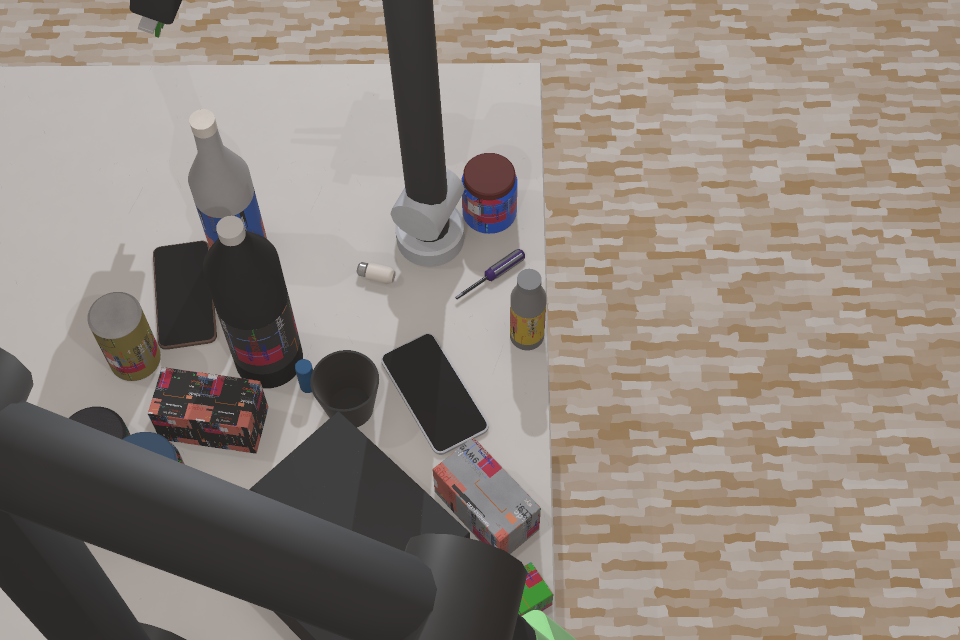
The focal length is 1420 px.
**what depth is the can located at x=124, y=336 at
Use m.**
1.73

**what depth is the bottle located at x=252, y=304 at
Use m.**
1.64

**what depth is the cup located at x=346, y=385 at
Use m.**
1.81

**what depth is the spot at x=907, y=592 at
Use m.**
2.41

